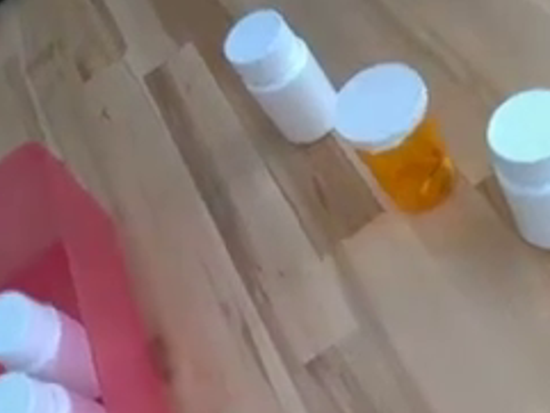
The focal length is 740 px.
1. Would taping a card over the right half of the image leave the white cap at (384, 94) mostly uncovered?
No.
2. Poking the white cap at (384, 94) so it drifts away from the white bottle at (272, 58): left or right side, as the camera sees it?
Left.
